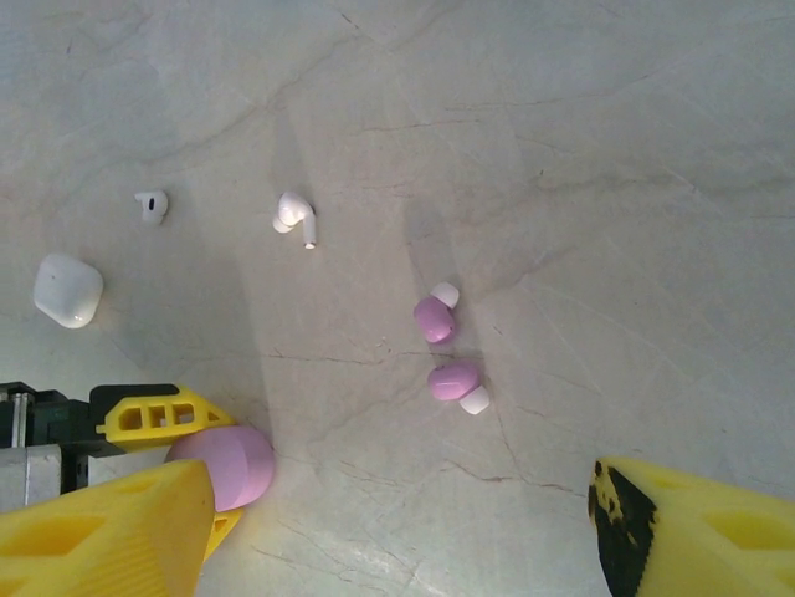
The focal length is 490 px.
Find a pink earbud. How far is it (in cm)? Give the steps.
Pixel: (456, 379)
Edge pixels: (448, 364), (467, 411)
Apparent span = √((467 - 448)² + (411 - 364)²) = 51 px
Physical span ≈ 2.1 cm
Distance = focal length × physical span / apparent span = 490 × 2.1 / 51 = 20.2 cm
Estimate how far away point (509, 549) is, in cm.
19.3
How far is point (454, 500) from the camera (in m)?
0.21
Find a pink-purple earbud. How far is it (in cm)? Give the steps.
Pixel: (435, 310)
Edge pixels: (432, 342), (438, 284)
Apparent span = √((438 - 432)² + (342 - 284)²) = 58 px
Physical span ≈ 2.6 cm
Distance = focal length × physical span / apparent span = 490 × 2.6 / 58 = 22.0 cm
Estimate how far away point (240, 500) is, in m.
0.23
